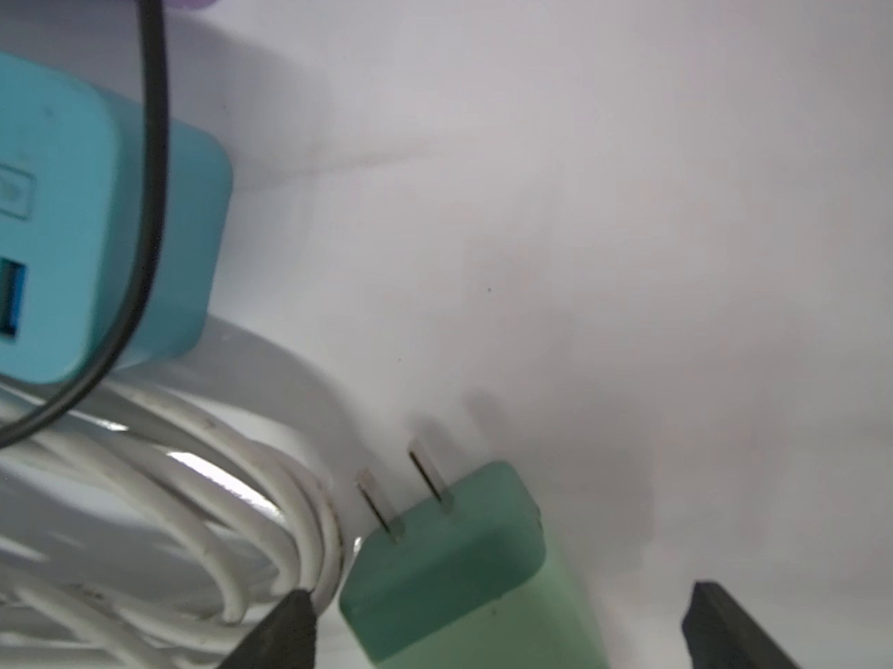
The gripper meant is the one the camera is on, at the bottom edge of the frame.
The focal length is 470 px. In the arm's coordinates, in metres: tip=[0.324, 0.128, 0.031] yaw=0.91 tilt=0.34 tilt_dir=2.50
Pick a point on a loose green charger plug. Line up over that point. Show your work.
Loose green charger plug: at (474, 623)
Going straight down, the gripper lands at: (493, 624)
Offset right in the image ≈ -0.003 m
Offset up in the image ≈ 0.008 m
Image right, in the arm's axes = (cos(yaw), sin(yaw)) = (cos(0.91), sin(0.91)) = (0.614, 0.790)
Image up, in the arm's axes = (-sin(yaw), cos(yaw)) = (-0.790, 0.614)
Move = offset right × image right + offset up × image up = -0.003 × (0.614, 0.790) + 0.008 × (-0.790, 0.614) = (-0.008, 0.003) m
New position = tip + move = (0.324, 0.128) + (-0.008, 0.003) = (0.316, 0.131) m
Length of the move = √((-0.008)² + 0.003²) = 0.009 m
Lined up already (within 0.02 m)? 0.009 < 0.02, so yes
